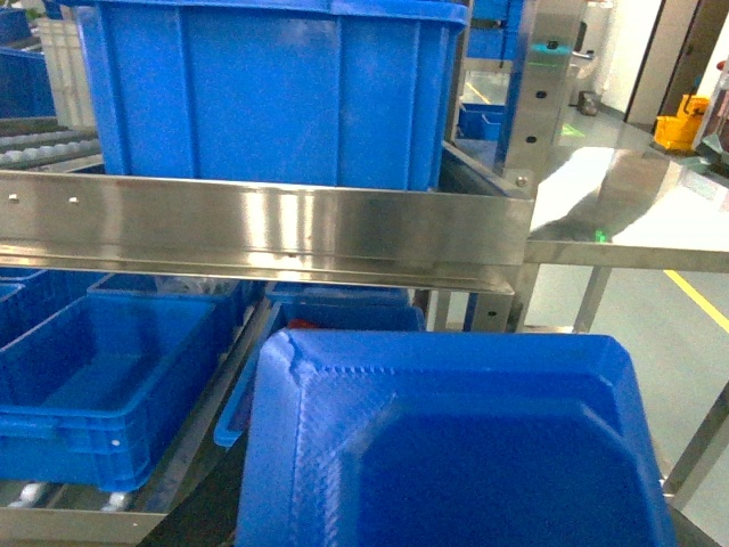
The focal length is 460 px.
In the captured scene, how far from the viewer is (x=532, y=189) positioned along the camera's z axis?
56.4 centimetres

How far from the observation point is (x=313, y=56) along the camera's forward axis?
0.39 metres

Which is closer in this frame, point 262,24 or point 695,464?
point 262,24

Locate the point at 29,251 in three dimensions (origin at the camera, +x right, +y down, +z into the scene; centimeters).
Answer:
(-34.5, -3.5, 45.8)

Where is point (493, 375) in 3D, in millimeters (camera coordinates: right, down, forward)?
(18, 14, 71)

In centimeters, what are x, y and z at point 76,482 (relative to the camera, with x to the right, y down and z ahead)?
(-49.2, 32.6, 75.8)

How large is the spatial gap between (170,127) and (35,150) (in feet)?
1.55

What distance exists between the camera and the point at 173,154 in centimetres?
42.8

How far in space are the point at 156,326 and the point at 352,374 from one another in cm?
113.9

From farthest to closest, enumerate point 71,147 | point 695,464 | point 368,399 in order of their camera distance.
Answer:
point 695,464
point 71,147
point 368,399

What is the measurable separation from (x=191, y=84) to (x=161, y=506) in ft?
2.07

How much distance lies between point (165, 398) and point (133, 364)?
312 mm

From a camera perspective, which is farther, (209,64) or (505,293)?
(505,293)

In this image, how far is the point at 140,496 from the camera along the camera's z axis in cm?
77.7

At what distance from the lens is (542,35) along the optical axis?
0.48 m

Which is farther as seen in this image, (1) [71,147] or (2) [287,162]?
(1) [71,147]

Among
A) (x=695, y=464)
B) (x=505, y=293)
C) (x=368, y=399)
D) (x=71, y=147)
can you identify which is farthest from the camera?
(x=695, y=464)

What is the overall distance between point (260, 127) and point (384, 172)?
0.393 feet

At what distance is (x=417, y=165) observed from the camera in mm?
430

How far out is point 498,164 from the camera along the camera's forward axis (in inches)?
22.12

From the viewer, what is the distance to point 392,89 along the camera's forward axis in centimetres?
40.1

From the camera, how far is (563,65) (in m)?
0.49

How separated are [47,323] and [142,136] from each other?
28.13 inches
